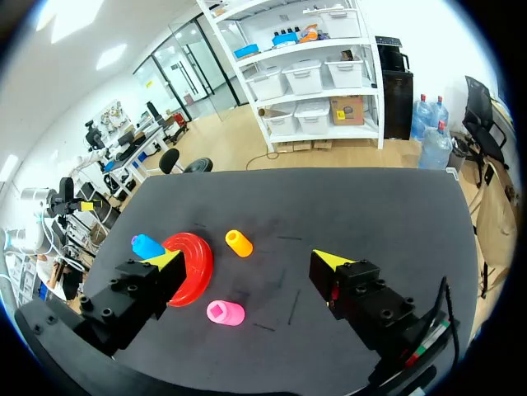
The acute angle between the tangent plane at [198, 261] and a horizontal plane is 1°.
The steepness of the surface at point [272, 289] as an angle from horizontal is 0°.
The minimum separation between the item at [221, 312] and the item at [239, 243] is 8.9 cm.
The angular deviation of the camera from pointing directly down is 45°.
